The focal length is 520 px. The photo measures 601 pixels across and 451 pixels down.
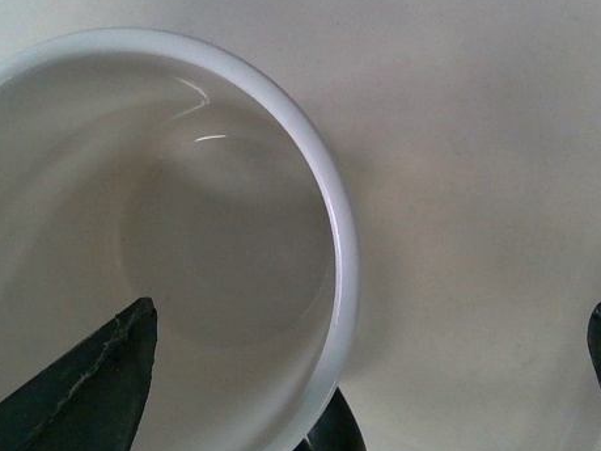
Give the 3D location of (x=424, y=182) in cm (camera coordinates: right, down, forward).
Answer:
(4.4, -1.5, 18.0)

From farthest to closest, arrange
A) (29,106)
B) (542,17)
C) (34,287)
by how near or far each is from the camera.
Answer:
(542,17)
(34,287)
(29,106)

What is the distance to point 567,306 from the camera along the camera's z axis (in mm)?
175

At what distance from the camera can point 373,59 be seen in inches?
7.13

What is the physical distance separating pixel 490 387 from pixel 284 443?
10.5 cm

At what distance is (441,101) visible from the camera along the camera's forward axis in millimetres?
179

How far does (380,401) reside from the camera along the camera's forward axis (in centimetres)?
18.3

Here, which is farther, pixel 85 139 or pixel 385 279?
pixel 385 279

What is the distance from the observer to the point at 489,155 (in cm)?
17.7

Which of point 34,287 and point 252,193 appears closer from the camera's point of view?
point 34,287

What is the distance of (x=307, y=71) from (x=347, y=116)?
0.071ft

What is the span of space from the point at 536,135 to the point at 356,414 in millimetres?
115

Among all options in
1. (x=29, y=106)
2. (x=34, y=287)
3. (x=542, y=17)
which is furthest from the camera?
(x=542, y=17)

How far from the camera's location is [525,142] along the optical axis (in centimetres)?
17.6

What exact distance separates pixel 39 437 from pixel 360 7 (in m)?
0.163

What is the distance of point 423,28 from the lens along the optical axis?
0.588 ft

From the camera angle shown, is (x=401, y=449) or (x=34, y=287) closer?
(x=34, y=287)

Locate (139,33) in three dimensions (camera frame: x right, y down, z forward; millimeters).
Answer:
(-31, -37, 101)

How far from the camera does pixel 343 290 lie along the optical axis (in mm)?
98

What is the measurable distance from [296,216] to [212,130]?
0.043 meters

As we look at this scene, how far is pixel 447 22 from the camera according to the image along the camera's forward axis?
17.8 centimetres

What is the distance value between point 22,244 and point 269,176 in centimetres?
8.0

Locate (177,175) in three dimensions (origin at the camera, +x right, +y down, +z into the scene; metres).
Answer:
(-0.044, -0.018, 0.188)
